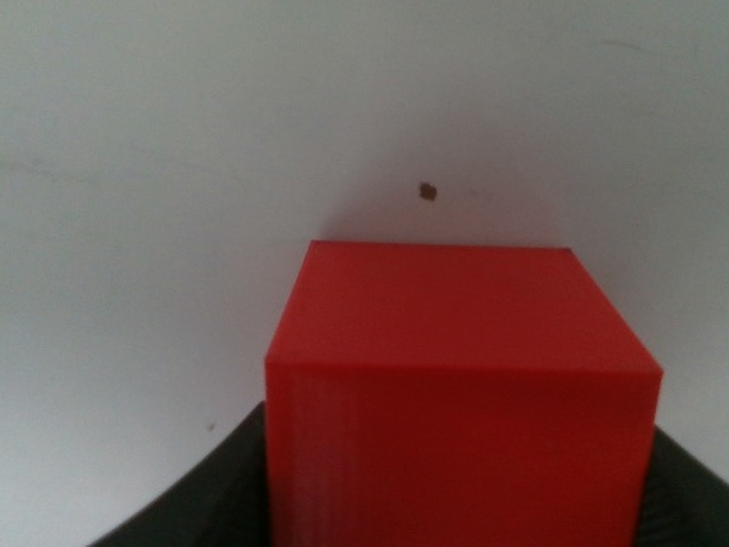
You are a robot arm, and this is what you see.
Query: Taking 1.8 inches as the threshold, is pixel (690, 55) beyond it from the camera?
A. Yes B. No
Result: A.
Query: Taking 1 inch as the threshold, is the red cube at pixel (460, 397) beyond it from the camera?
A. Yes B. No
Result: A.
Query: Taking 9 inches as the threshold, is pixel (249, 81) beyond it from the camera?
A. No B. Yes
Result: A.
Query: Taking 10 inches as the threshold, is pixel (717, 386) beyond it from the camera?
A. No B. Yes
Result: A.
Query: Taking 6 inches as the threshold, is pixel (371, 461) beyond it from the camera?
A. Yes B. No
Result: B.
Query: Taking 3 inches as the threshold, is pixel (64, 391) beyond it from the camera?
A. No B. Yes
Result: B.
